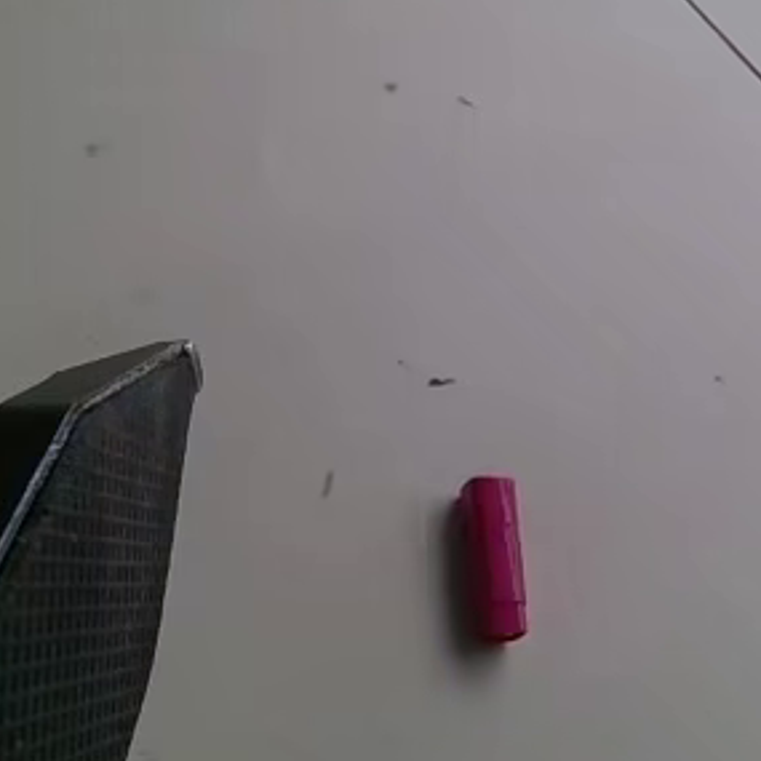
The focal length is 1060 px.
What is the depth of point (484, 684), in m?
0.198
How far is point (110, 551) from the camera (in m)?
0.079
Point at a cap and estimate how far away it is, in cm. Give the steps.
Pixel: (495, 559)
Edges: (484, 475), (500, 643)
Apparent size = √((500 − 484)² + (643 − 475)²) = 169 px
True size ≈ 3.3 cm
Distance = focal length × true size ÷ apparent size = 1060 × 3.3 ÷ 169 = 20.7 cm
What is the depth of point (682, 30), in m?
0.337
